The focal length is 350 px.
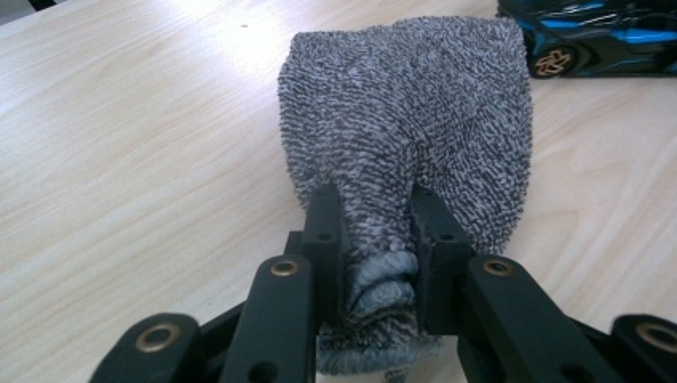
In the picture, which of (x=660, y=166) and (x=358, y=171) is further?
(x=660, y=166)

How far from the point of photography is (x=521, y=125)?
0.114 meters

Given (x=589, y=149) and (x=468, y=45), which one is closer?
(x=468, y=45)

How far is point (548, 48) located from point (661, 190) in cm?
8.9

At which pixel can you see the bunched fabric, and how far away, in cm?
(407, 120), 10.2 cm

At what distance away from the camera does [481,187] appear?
0.108 metres

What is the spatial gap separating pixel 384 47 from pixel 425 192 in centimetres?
5.8

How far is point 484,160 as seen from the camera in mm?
109

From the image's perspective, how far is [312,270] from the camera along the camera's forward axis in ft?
0.233

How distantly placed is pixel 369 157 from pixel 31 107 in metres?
0.237

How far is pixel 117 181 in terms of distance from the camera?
7.16 inches

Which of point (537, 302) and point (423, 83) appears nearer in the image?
point (537, 302)

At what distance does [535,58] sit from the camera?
0.189m

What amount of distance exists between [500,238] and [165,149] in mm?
173

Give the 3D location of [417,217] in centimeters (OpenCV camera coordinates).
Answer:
(2.0, 0.7, 8.8)

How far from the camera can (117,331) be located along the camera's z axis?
0.141 metres

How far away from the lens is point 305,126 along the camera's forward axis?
11.8 cm

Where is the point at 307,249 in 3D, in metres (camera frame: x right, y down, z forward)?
(-0.007, 0.013, 0.076)
